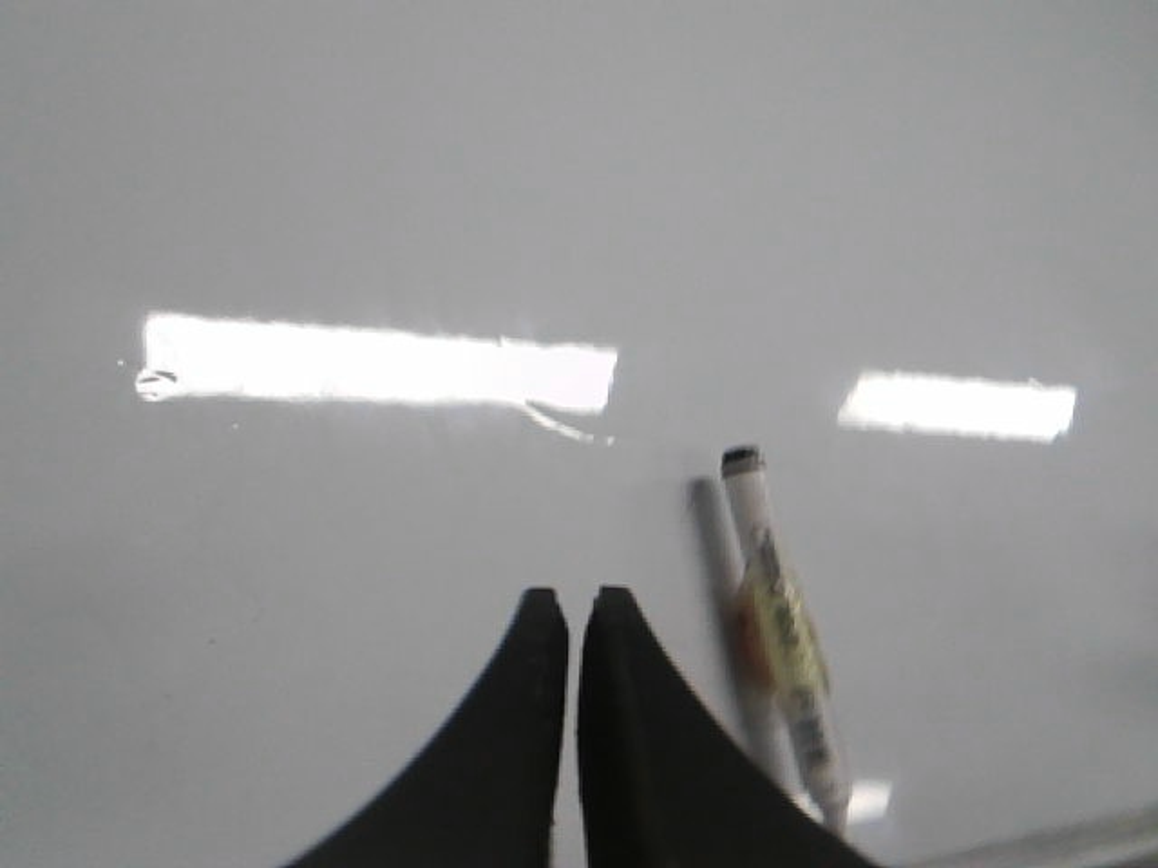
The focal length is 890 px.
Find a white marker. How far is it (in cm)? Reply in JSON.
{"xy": [782, 650], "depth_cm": 28.4}
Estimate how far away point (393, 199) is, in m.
0.297
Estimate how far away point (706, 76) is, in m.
0.397
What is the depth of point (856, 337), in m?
0.394
